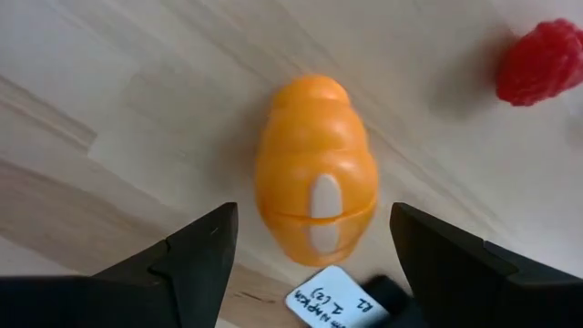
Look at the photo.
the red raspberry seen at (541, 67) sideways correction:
Right by 69 millimeters.
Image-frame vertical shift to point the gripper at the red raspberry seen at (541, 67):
Up.
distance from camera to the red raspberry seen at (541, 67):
93 millimeters.
